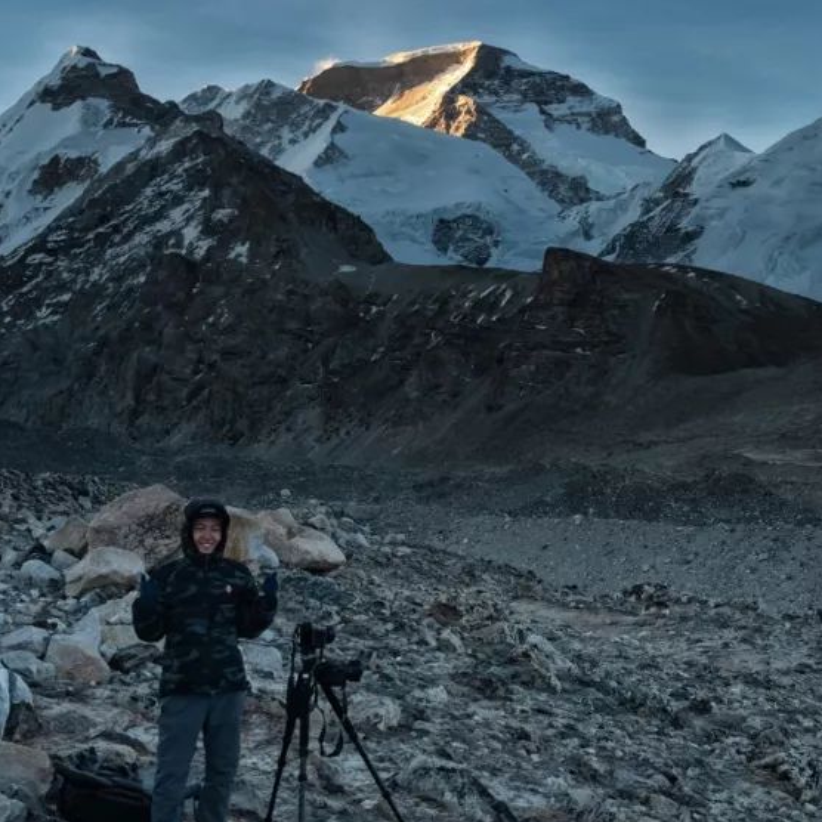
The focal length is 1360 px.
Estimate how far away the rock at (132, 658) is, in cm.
994.5
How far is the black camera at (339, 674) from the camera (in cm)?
678.1
